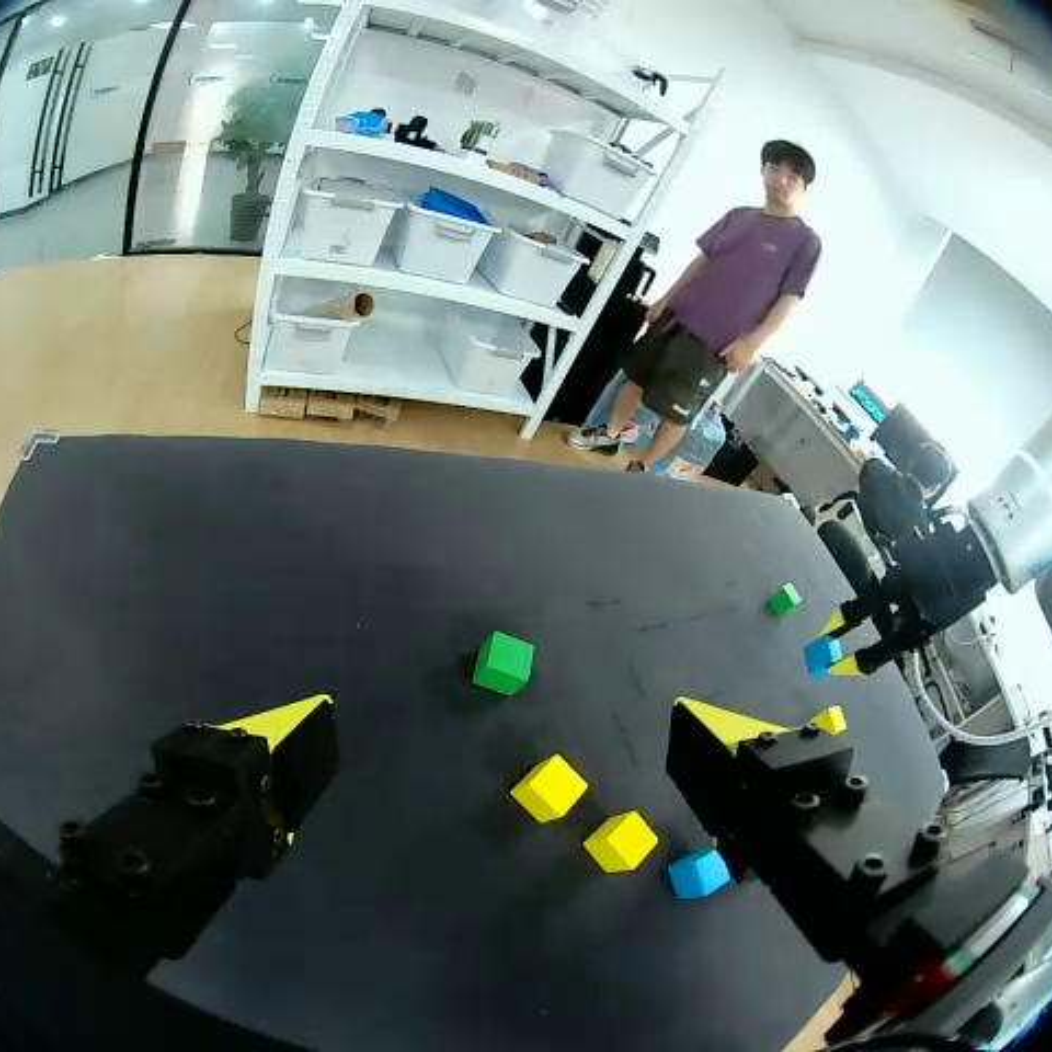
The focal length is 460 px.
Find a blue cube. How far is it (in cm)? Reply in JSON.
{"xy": [695, 875], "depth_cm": 23.0}
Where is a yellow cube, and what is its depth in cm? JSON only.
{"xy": [551, 787], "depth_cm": 24.5}
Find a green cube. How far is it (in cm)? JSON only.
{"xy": [507, 658], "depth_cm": 29.7}
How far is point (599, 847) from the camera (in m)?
0.24
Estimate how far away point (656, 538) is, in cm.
50.9
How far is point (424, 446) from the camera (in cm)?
160.8
